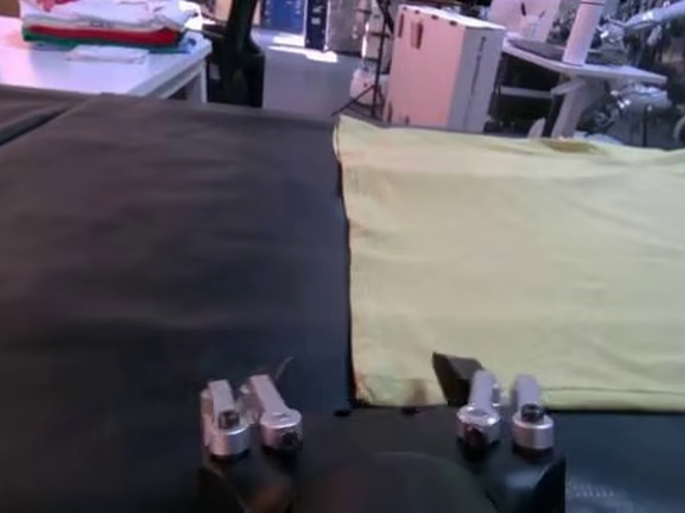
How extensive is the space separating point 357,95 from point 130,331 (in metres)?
3.87

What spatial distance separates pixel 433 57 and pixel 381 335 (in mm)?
1290

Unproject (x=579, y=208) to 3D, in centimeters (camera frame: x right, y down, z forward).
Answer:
(24.5, -5.0, 46.8)

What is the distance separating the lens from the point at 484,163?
0.55 m

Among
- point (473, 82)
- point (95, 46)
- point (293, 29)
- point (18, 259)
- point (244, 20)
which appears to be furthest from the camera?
point (293, 29)

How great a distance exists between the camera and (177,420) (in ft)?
0.69

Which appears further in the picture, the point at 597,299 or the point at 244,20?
the point at 244,20

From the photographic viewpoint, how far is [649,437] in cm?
22.8

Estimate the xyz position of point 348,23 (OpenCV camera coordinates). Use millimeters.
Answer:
(75, -2994, 5867)

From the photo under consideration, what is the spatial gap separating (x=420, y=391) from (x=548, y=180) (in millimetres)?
379

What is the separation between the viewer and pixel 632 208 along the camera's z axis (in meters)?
0.48

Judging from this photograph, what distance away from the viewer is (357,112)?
3652 millimetres

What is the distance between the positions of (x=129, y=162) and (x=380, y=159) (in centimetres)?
26.4

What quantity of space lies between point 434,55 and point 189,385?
53.67 inches

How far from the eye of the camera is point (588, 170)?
0.57 meters

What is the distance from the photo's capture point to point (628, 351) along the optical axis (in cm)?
28.1

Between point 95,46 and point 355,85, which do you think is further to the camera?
point 355,85

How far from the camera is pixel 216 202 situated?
1.304 feet

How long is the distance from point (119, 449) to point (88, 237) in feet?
0.61

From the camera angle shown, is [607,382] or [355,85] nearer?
[607,382]

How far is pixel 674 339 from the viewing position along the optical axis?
0.967 feet

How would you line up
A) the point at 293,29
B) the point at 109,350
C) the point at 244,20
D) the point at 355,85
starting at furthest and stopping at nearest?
the point at 293,29 > the point at 355,85 > the point at 244,20 > the point at 109,350

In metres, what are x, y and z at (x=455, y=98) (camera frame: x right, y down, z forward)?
(0.308, -0.430, 1.241)
